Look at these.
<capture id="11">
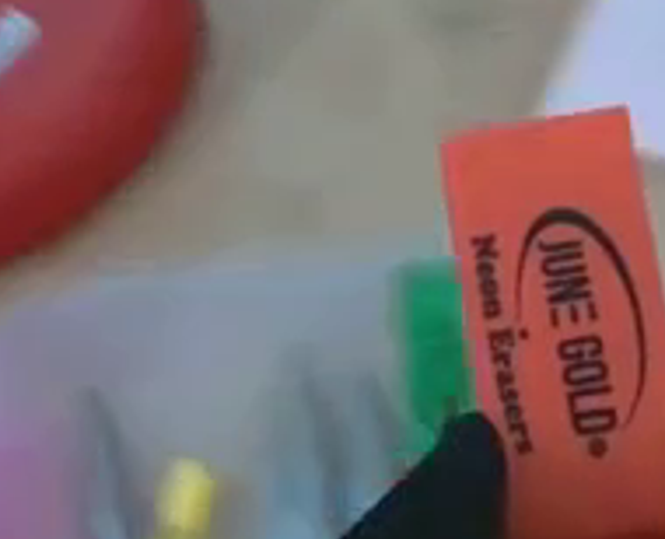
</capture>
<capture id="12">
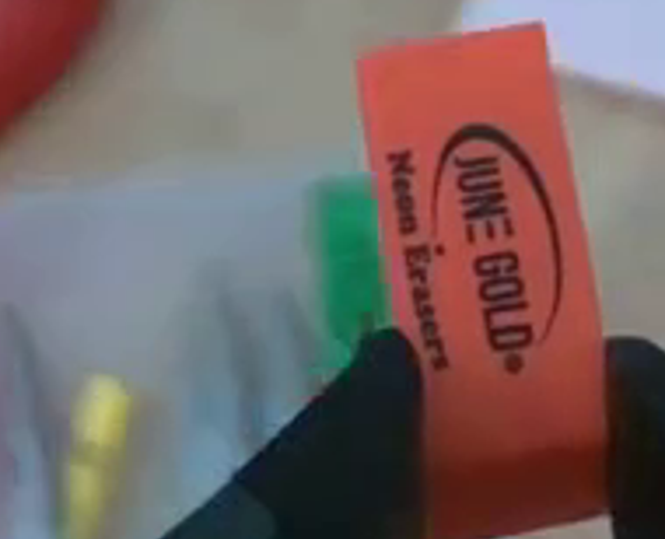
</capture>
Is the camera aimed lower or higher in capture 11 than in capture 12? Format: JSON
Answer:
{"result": "higher"}
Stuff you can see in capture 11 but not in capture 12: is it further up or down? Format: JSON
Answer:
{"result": "up"}
